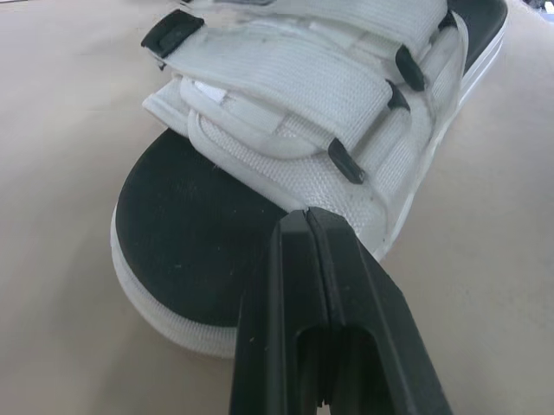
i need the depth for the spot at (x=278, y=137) 106 mm
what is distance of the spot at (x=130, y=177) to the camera 121 mm
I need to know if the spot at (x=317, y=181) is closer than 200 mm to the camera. yep
